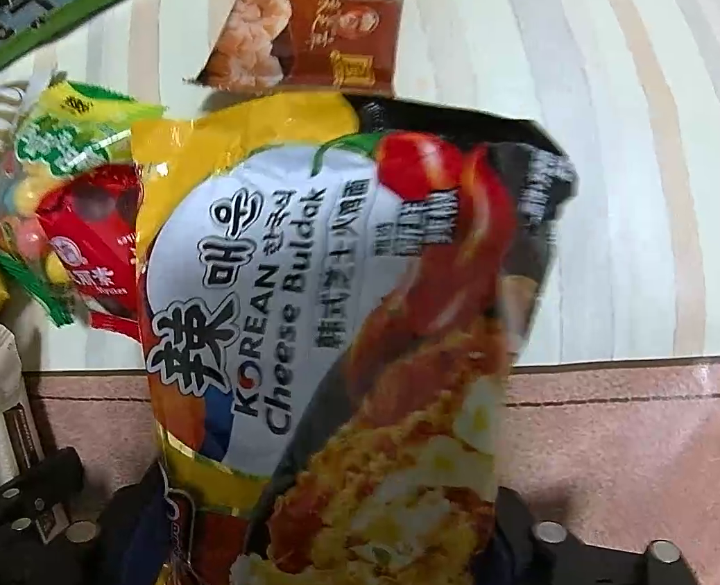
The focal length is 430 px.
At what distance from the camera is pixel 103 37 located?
0.109 metres

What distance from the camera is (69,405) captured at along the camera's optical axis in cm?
12.0

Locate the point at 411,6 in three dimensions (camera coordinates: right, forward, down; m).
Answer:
(0.016, 0.099, -0.080)

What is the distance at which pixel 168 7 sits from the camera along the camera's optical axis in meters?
0.106

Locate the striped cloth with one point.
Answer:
[630, 141]

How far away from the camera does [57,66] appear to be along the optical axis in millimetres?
112

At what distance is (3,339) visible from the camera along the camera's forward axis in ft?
0.365

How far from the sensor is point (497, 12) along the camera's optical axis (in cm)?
9.6

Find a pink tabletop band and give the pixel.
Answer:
(665,453)

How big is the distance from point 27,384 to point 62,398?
20 mm

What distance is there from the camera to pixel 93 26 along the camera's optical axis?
0.360 ft

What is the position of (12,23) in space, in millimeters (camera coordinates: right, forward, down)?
(-133, 102, -115)

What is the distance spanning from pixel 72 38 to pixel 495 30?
14.4 cm

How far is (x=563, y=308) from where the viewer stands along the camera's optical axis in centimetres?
9.7

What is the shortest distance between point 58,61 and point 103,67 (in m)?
0.029

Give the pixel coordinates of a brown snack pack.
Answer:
[318, 23]

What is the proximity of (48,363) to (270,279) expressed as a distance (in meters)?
0.110

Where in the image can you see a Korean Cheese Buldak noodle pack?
(339, 363)
